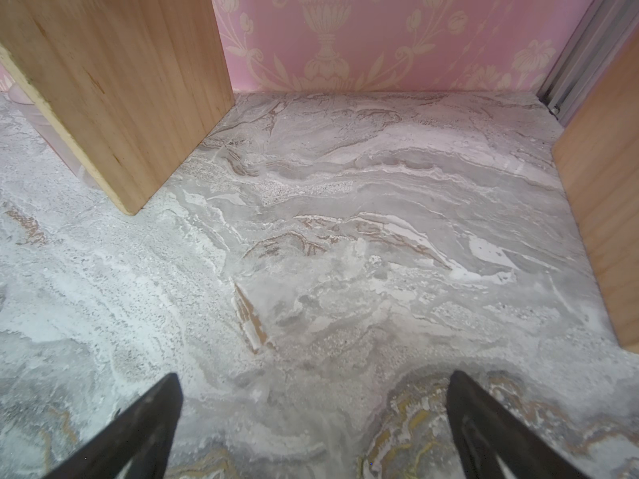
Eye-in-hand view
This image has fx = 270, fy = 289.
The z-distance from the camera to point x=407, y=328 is 0.18 metres.
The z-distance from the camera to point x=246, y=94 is 0.37 metres.
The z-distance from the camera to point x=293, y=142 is 0.30 metres.
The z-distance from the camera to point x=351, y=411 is 0.15 metres.
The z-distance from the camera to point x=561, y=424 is 0.15 metres.
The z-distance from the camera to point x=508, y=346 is 0.17 metres.
